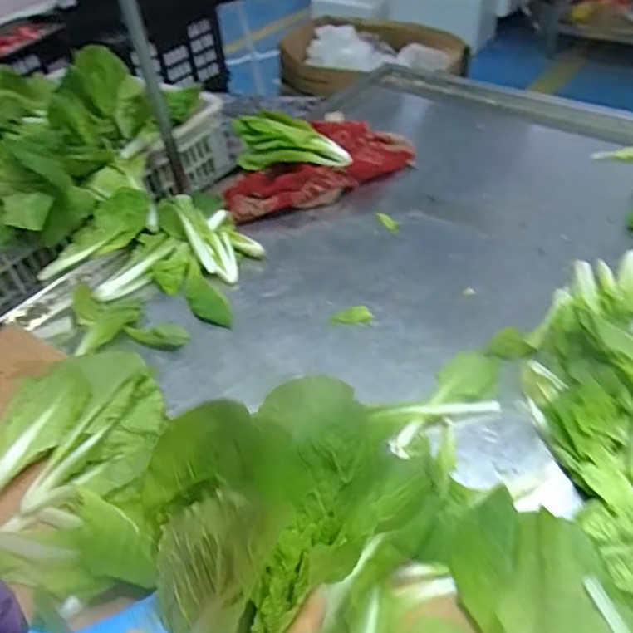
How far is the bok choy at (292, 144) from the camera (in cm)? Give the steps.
Opposite edges: (237, 162), (351, 157)
True size: about 17.1 cm
Size in pixels = sqrt((351 - 237)^2 + (162 - 157)^2) = 114 px
Focal length: about 570 px
Depth = focal length * true size / size in pixels = 570 * 17.1 / 114 = 85.5 cm
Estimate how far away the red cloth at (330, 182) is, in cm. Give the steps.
Opposite edges: (234, 218), (403, 137)
True size: about 28.8 cm
Size in pixels = sqrt((403 - 234)^2 + (218 - 137)^2) = 187 px
Depth = focal length * true size / size in pixels = 570 * 28.8 / 187 = 87.8 cm
